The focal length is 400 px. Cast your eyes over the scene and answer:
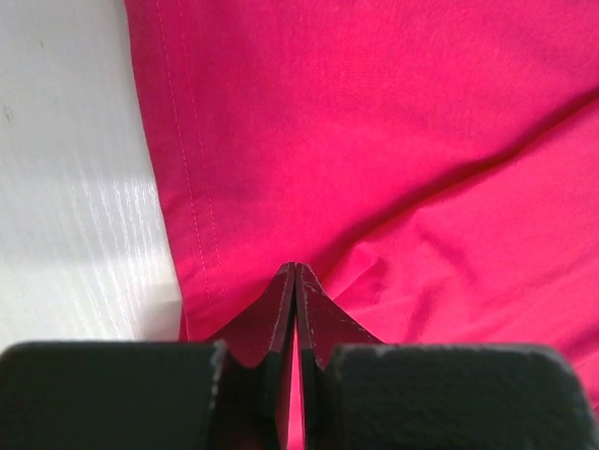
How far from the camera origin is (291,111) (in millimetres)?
154

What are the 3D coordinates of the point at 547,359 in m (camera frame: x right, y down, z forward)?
(0.019, 0.010, 0.030)

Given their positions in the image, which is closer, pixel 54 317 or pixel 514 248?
pixel 54 317

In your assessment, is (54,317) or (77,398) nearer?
(77,398)

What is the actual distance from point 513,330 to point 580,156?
133 millimetres

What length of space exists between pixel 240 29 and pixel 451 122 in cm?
9.9

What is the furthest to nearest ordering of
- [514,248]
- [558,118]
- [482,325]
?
[482,325] → [514,248] → [558,118]

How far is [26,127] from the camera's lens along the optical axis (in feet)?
0.431

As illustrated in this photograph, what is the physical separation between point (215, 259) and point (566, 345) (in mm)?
290

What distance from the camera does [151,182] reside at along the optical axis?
0.156 m

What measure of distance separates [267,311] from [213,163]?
3.29 inches

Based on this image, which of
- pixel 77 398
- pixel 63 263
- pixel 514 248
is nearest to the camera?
pixel 77 398

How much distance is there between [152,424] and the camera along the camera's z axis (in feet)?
0.090

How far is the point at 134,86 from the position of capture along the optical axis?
0.134m

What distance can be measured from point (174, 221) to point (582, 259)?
0.853 ft

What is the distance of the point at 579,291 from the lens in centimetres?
27.7

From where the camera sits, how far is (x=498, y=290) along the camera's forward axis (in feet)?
0.826

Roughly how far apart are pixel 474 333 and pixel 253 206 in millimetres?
186

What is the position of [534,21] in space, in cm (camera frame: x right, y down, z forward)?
(9.3, -8.0, 15.5)

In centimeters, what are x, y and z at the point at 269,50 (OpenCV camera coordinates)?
(-1.1, -6.1, 13.8)

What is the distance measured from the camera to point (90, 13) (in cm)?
11.8

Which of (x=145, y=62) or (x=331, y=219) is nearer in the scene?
(x=145, y=62)

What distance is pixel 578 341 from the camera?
0.308 meters
